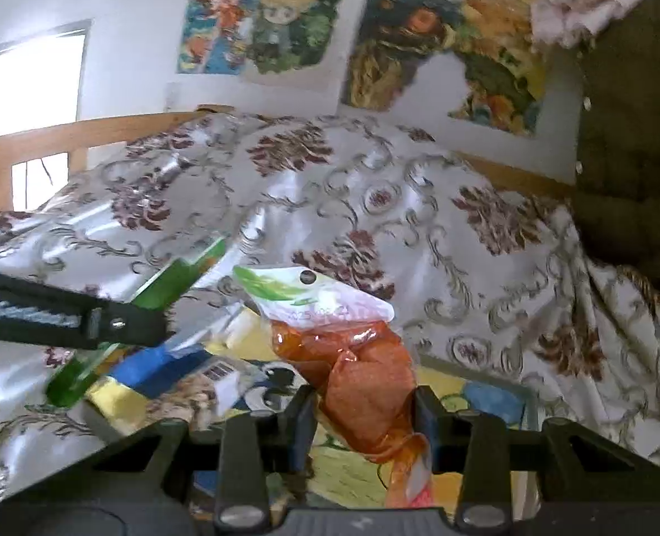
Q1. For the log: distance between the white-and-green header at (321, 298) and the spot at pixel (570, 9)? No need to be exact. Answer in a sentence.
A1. The white-and-green header at (321, 298) and the spot at pixel (570, 9) sit about 95 cm from each other.

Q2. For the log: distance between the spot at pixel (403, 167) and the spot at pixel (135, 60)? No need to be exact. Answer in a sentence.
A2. The spot at pixel (403, 167) and the spot at pixel (135, 60) sit about 105 cm from each other.

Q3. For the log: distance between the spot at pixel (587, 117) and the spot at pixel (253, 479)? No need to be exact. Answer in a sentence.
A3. The spot at pixel (587, 117) and the spot at pixel (253, 479) sit about 87 cm from each other.

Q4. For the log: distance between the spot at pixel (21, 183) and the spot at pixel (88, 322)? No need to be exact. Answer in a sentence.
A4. The spot at pixel (21, 183) and the spot at pixel (88, 322) sit about 177 cm from each other.

